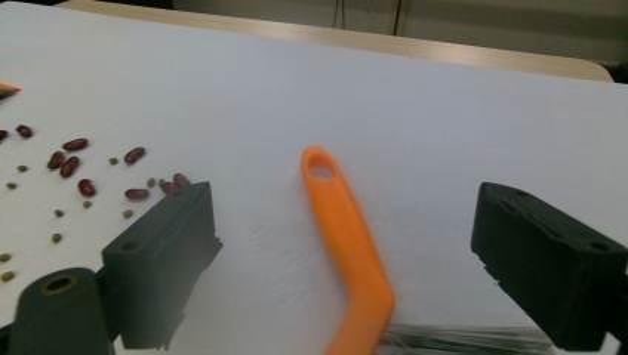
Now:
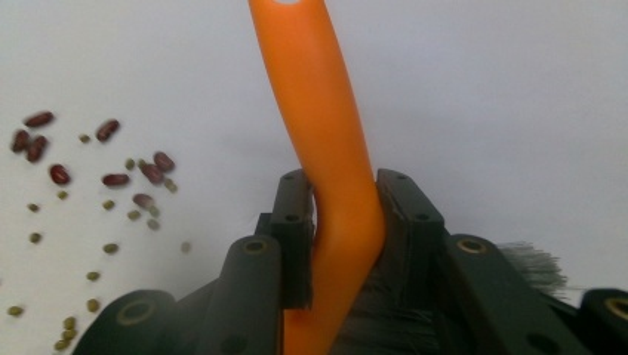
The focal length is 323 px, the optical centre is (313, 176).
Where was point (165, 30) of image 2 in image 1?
[193, 84]
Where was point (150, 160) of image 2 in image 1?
[169, 179]
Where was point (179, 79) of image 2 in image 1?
[202, 120]
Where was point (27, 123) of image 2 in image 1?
[65, 147]
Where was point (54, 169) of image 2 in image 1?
[82, 183]
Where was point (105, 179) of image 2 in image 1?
[128, 193]
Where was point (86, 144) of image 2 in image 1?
[114, 165]
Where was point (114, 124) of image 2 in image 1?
[141, 151]
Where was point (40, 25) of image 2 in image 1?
[89, 77]
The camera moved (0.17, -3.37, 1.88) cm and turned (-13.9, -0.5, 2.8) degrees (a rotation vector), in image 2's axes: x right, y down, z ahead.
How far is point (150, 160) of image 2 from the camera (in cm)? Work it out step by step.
Same point in image 1: (169, 179)
Lens distortion: small
Without the rotation = (169, 179) rotated by (13.9, 0.5, -2.8) degrees = (167, 107)
Shift in y = 107 − 160 = -53 px
Pixels from centre = 107 − 176 = -69 px
Depth = (focal length × move down − pixels from centre × move ahead) / shift = (323 × (-3.37) − (-69) × 1.88) / (-53) = (-1088.51 − (-129.72)) / (-53) = -958.79 / (-53) = 18.1 cm
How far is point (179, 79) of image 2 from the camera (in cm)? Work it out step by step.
Same point in image 1: (202, 120)
Lens distortion: small
Without the rotation = (202, 120) rotated by (13.9, 0.5, -2.8) degrees = (192, 40)
Shift in y = 40 − 79 = -39 px
Pixels from centre = 40 − 176 = -136 px
Depth = (focal length × move down − pixels from centre × move ahead) / shift = (323 × (-3.37) − (-136) × 1.88) / (-39) = (-1088.51 − (-255.68)) / (-39) = -832.83 / (-39) = 21.4 cm
